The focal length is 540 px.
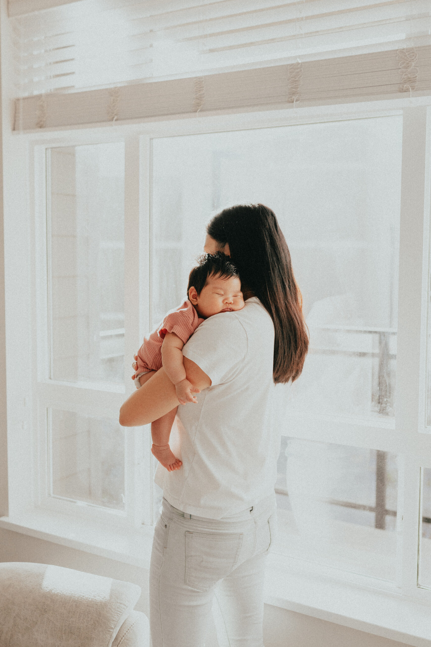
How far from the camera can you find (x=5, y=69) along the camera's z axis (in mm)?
2025

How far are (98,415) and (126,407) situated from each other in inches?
37.6

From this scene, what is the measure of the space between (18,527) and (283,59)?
6.39 ft

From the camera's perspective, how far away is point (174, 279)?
1916 mm

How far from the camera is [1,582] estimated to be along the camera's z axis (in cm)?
148

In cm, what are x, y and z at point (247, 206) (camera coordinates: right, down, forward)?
(8, -27, 125)

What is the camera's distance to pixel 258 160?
5.73 feet

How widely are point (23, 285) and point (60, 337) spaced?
256 mm

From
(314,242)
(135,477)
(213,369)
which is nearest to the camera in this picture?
(213,369)

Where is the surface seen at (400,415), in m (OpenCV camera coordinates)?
(0.54, 0.27, 1.56)

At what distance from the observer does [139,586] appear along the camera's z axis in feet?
5.25

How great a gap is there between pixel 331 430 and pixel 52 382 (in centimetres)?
118

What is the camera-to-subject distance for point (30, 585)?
4.83 ft

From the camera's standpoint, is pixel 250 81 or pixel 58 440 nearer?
pixel 250 81

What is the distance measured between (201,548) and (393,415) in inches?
28.5

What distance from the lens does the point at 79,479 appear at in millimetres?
2207

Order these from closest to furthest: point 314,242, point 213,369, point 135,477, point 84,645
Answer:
1. point 213,369
2. point 84,645
3. point 314,242
4. point 135,477

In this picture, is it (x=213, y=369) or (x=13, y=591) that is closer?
(x=213, y=369)

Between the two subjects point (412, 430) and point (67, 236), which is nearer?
point (412, 430)

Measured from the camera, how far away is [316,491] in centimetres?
172

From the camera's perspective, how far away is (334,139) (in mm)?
1637

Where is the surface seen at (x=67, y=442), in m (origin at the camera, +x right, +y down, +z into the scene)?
(-0.62, 0.49, 2.23)

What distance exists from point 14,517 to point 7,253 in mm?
1071
